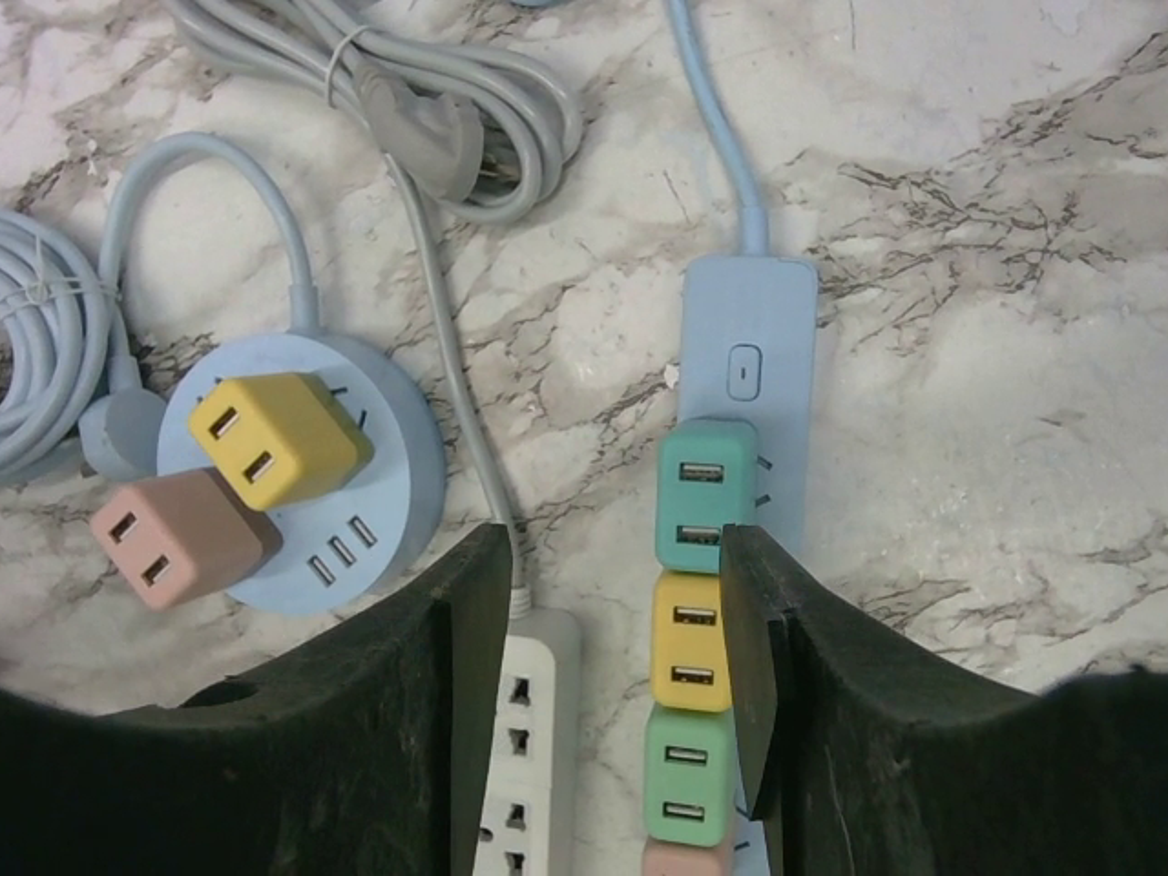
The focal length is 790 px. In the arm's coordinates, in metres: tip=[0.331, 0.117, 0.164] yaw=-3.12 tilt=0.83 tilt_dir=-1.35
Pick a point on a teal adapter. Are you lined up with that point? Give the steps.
Teal adapter: pixel (709, 446)
Spot straight below the gripper: (684, 490)
Error right in the image ≈ 0.007 m
Error up in the image ≈ 0.013 m
Image right, in the arm's axes = (cos(yaw), sin(yaw)) = (cos(-3.12), sin(-3.12)) = (-1.000, -0.022)
Image up, in the arm's axes = (-sin(yaw), cos(yaw)) = (0.022, -1.000)
Move = error right × image right + error up × image up = 0.007 × (-1.000, -0.022) + 0.013 × (0.022, -1.000) = (-0.007, -0.013) m
Goal = tip + move = (0.331, 0.117) + (-0.007, -0.013) = (0.324, 0.104) m
Distance to move = √((-0.007)² + (-0.013)²) = 0.015 m
Lined up (within 0.02 m)? 0.015 < 0.02, so yes
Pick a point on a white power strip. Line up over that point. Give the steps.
White power strip: pixel (531, 776)
Spot straight below the gripper: (684, 490)
Error right in the image ≈ -0.065 m
Error up in the image ≈ -0.113 m
Image right, in the arm's axes = (cos(yaw), sin(yaw)) = (cos(-3.12), sin(-3.12)) = (-1.000, -0.022)
Image up, in the arm's axes = (-sin(yaw), cos(yaw)) = (0.022, -1.000)
Move = error right × image right + error up × image up = -0.065 × (-1.000, -0.022) + (-0.113) × (0.022, -1.000) = (0.063, 0.114) m
Goal = tip + move = (0.331, 0.117) + (0.063, 0.114) = (0.394, 0.231) m
Distance to move = √(0.063² + 0.114²) = 0.130 m
Already lined up (within 0.02 m)? 0.130 ≥ 0.02, so no
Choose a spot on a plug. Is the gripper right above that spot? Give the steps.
Plug: pixel (285, 446)
Spot straight below the gripper: (684, 490)
Error right in the image ≈ -0.125 m
Error up in the image ≈ 0.012 m
Image right, in the arm's axes = (cos(yaw), sin(yaw)) = (cos(-3.12), sin(-3.12)) = (-1.000, -0.022)
Image up, in the arm's axes = (-sin(yaw), cos(yaw)) = (0.022, -1.000)
Move = error right × image right + error up × image up = -0.125 × (-1.000, -0.022) + 0.012 × (0.022, -1.000) = (0.125, -0.009) m
Goal = tip + move = (0.331, 0.117) + (0.125, -0.009) = (0.456, 0.108) m
Distance to move = √(0.125² + (-0.009)²) = 0.125 m
Lined up (within 0.02 m)? 0.125 ≥ 0.02, so no
